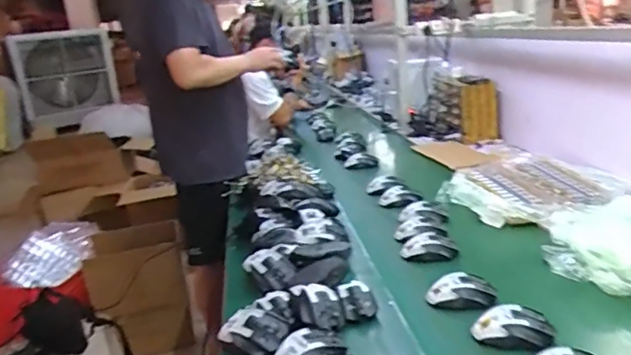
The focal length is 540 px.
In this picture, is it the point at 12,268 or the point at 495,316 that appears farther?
the point at 12,268

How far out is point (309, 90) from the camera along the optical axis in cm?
279.6

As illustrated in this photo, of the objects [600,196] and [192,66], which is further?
[192,66]

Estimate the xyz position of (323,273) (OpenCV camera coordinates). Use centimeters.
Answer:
(1.5, 18.4, 103.2)

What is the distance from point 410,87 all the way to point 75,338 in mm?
1539

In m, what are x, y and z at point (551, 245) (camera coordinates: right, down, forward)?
(0.474, 0.136, 1.086)

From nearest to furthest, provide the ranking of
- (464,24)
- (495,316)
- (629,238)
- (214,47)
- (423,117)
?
(495,316), (629,238), (214,47), (464,24), (423,117)

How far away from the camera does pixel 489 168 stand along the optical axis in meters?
1.537

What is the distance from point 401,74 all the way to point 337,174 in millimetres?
634

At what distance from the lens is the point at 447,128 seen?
213.7 centimetres

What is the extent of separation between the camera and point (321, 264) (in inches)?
41.49

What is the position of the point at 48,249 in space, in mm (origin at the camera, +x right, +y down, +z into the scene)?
(-1146, 310, 2321)

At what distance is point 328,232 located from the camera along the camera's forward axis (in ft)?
3.747

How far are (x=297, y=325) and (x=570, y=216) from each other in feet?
2.040

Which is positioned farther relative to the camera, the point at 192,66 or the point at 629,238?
the point at 192,66

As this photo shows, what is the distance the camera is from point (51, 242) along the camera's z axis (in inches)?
92.67

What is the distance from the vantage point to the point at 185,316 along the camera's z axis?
7.338ft

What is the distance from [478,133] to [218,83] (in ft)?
3.206

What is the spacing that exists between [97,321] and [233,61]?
82.6 centimetres

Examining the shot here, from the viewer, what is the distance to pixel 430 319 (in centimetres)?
89.6

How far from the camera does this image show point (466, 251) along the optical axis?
1117 millimetres

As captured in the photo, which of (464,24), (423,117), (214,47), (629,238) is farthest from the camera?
(423,117)

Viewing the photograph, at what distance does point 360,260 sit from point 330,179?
0.684 m
